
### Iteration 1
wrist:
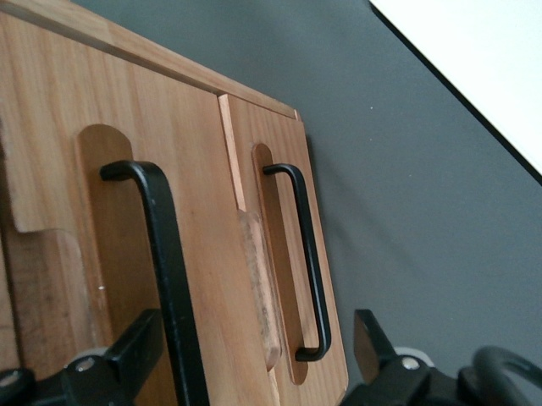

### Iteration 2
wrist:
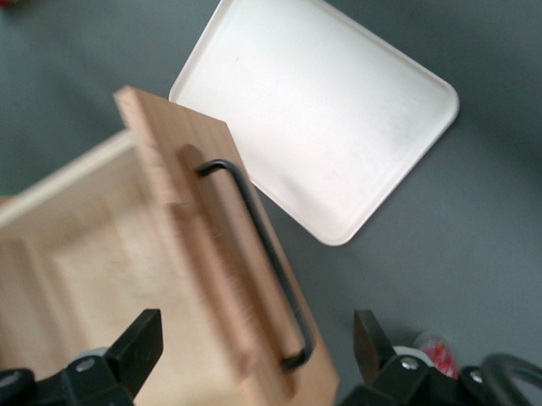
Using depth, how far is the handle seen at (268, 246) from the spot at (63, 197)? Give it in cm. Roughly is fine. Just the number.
22
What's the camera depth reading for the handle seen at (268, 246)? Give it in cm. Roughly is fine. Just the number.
22
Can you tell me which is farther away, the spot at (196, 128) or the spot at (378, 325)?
spot at (196, 128)
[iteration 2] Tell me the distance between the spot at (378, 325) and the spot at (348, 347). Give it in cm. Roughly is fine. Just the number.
43
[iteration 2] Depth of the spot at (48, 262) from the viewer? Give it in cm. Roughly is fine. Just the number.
38
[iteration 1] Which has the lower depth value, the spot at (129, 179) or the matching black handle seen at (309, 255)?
spot at (129, 179)
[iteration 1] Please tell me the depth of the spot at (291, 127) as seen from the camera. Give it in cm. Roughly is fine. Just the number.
36
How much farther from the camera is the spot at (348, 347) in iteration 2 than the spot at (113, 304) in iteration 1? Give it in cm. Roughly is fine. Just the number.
35
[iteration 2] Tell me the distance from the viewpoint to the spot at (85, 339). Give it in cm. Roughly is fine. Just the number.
37
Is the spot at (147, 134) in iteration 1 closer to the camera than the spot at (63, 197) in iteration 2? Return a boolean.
True
